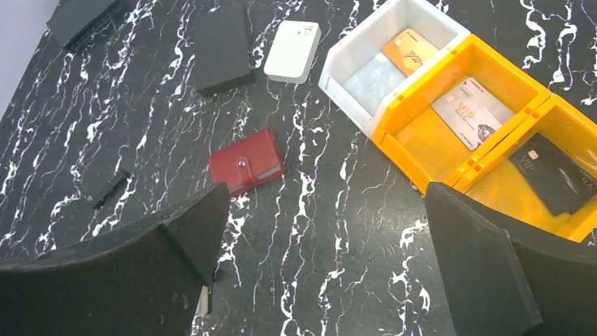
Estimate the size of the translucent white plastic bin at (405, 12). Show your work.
Actual span ~ 18.3 cm
Edges: (338, 105), (433, 6)
Span in the image = sqrt((433 - 338)**2 + (105 - 6)**2) = 137 px
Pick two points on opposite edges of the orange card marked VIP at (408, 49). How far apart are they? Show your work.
Actual span ~ 5.7 cm
Edges: (395, 64), (421, 37)
Span in the image = sqrt((421 - 395)**2 + (64 - 37)**2) = 37 px
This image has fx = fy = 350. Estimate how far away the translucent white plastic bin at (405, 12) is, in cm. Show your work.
Depth = focal length * actual span / span in the image = 350 * 18.3 / 137 = 46.8 cm
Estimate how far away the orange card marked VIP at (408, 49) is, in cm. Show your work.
Depth = focal length * actual span / span in the image = 350 * 5.7 / 37 = 53.9 cm
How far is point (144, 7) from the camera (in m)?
0.734
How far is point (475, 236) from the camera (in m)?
0.098
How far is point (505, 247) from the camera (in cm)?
8.1
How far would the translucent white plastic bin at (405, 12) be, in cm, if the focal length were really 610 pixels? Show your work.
Depth = focal length * actual span / span in the image = 610 * 18.3 / 137 = 81.5 cm
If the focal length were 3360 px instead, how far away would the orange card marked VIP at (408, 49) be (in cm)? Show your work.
Depth = focal length * actual span / span in the image = 3360 * 5.7 / 37 = 517.6 cm
